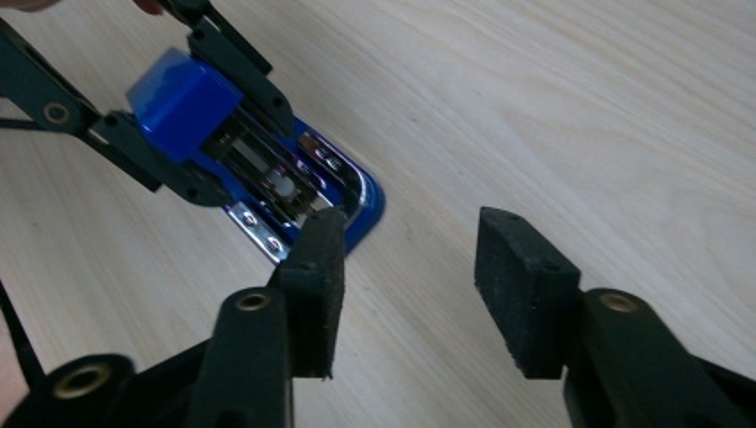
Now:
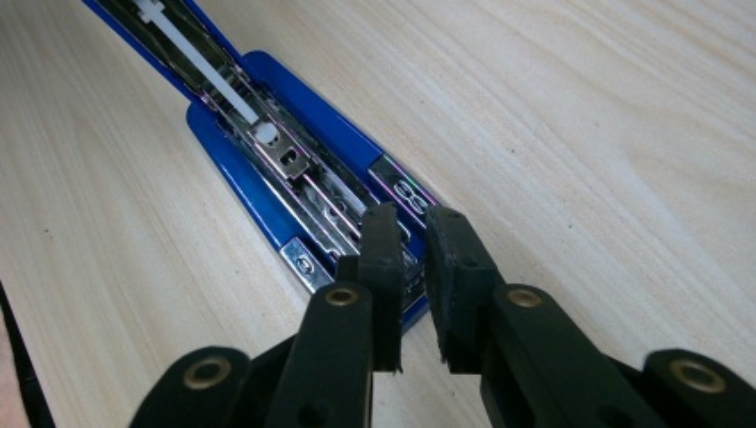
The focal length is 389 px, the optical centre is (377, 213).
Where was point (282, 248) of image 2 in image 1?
[231, 210]
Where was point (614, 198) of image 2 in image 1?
[492, 148]
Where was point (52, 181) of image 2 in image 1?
[38, 184]
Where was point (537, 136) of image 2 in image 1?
[433, 107]
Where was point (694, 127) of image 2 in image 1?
[550, 88]
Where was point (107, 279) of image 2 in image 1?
[90, 258]
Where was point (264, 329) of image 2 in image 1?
[223, 281]
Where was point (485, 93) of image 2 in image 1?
[392, 78]
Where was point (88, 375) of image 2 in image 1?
[76, 338]
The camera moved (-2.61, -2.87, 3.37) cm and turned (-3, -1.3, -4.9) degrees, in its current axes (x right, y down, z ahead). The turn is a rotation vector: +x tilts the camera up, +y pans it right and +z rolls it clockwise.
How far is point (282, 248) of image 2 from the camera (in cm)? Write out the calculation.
Same point in image 1: (231, 210)
Lens distortion: small
Without the rotation = (231, 210) rotated by (3, 1.3, 4.9) degrees = (242, 178)
Parallax in y = 178 - 248 = -70 px
Pixels from centre = 178 - 213 = -35 px
Depth = (focal length · move down - pixels from centre · move ahead) / parallax = (389 · (-2.87) - (-35) · 3.37) / (-70) = (-1116.43 - (-117.95)) / (-70) = -998.48 / (-70) = 14.3 cm
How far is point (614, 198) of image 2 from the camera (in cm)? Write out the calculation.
Same point in image 1: (492, 148)
Lens distortion: small
Without the rotation = (492, 148) rotated by (3, 1.3, 4.9) degrees = (509, 137)
Parallax in x = 509 - 614 = -105 px
Pixels from centre = 509 - 377 = 132 px
Depth = (focal length · move right - pixels from centre · move ahead) / parallax = (389 · (-2.61) - 132 · 3.37) / (-105) = (-1015.29 - 444.84) / (-105) = -1460.13 / (-105) = 13.9 cm
